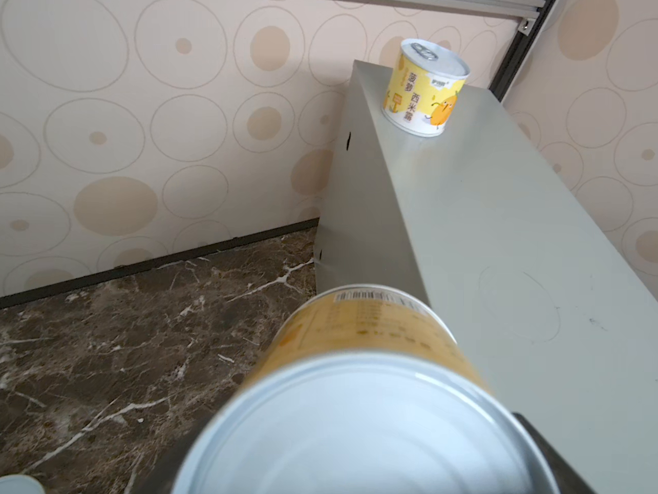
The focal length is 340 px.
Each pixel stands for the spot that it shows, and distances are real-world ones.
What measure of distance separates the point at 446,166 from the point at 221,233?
1.603 ft

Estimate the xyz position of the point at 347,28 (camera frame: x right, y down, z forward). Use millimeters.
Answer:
(30, -312, 516)

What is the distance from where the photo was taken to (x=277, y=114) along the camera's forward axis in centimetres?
56.6

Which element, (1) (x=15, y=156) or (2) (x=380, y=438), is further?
(1) (x=15, y=156)

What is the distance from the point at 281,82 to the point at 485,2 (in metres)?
0.382

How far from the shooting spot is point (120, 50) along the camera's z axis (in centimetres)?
41.4

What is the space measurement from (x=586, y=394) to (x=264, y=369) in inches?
8.27

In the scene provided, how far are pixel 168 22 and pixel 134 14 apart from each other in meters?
0.034

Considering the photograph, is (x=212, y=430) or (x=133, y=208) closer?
(x=212, y=430)

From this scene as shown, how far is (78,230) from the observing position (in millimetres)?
547

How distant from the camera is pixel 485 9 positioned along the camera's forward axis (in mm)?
577

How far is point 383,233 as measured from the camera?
11.87 inches

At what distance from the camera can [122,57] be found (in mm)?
420

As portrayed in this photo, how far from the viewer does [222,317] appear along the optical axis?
57.2 centimetres

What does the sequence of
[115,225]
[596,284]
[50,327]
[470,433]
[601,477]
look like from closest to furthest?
[470,433], [601,477], [596,284], [50,327], [115,225]

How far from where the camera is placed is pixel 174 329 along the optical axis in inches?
21.55

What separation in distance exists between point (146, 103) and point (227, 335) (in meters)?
0.325

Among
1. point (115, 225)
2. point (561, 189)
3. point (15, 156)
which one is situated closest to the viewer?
point (561, 189)

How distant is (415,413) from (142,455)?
0.484 meters

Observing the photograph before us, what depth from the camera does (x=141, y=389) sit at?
0.488 metres

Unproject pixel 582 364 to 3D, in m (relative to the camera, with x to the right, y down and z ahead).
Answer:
(0.162, 0.070, 0.206)

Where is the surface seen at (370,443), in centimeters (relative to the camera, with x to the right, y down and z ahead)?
(0.9, 3.9, 7.4)

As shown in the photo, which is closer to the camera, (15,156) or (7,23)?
(7,23)
